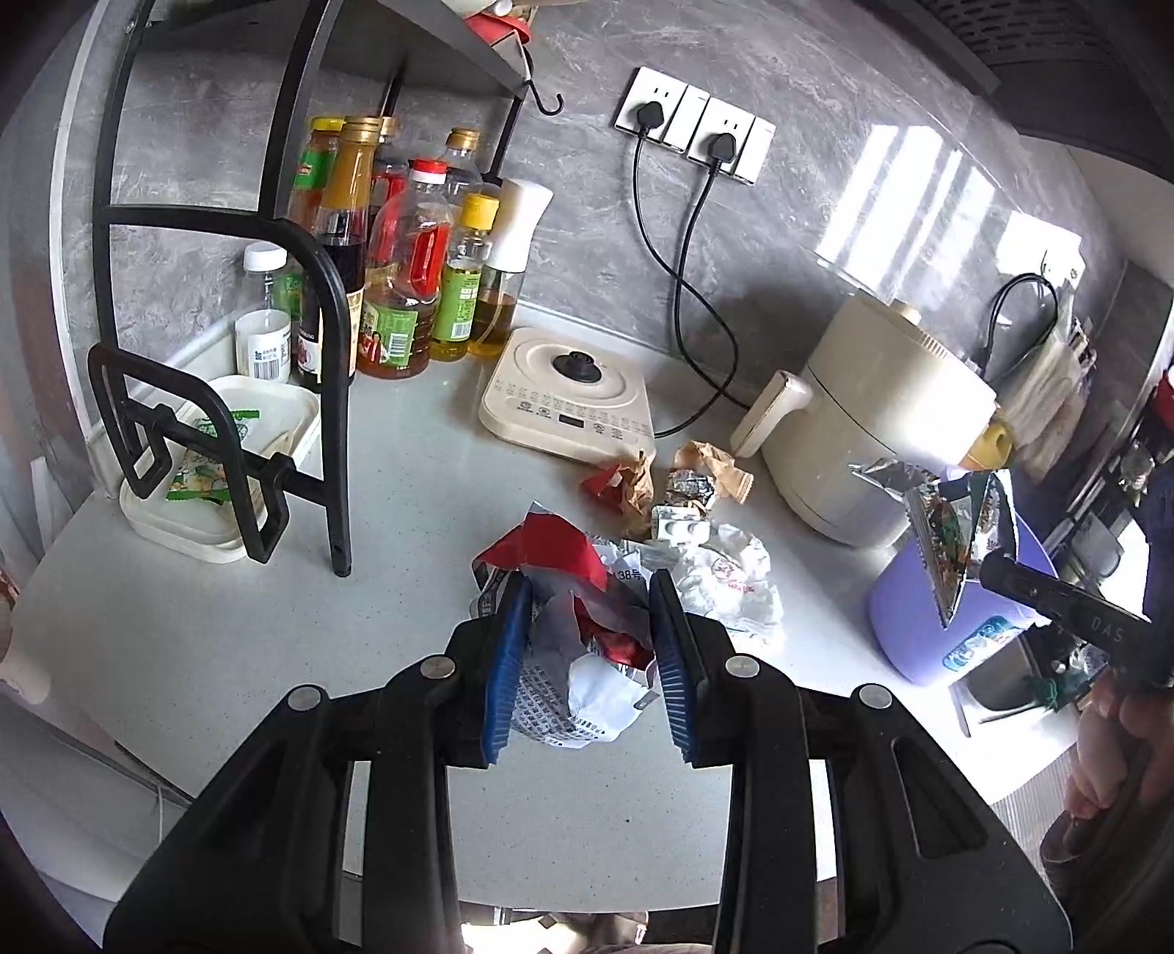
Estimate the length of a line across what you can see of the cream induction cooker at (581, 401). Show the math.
Physical size ≈ 16.7 cm
Endpoints: (492, 376), (651, 421)
Apparent size = √((651 − 492)² + (421 − 376)²) = 165 px
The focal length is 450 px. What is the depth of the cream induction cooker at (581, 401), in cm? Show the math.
Distance = focal length × physical size / apparent size = 450 × 16.7 / 165 = 45.5 cm
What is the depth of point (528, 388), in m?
0.434
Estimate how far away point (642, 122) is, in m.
0.386
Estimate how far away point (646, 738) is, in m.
0.234
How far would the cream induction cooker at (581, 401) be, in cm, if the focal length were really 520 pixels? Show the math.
Distance = focal length × physical size / apparent size = 520 × 16.7 / 165 = 52.6 cm
